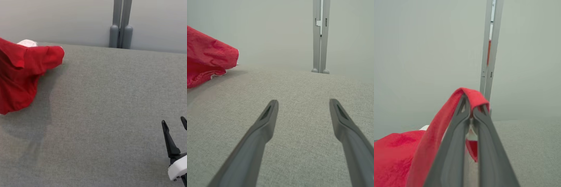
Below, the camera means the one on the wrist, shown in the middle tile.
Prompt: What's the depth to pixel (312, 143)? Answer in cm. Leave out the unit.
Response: 19.3

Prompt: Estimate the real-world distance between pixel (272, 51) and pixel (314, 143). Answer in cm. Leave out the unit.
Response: 72.3

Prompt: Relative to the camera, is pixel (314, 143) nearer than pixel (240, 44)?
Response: yes

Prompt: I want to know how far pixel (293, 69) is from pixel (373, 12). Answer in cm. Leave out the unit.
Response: 48.8

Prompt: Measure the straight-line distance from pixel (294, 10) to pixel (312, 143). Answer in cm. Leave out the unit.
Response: 66.2

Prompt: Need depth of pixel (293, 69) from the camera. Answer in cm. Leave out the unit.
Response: 81.4

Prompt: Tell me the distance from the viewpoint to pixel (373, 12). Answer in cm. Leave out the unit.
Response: 48.3

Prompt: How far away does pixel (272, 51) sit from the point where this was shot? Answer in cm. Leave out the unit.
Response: 82.0

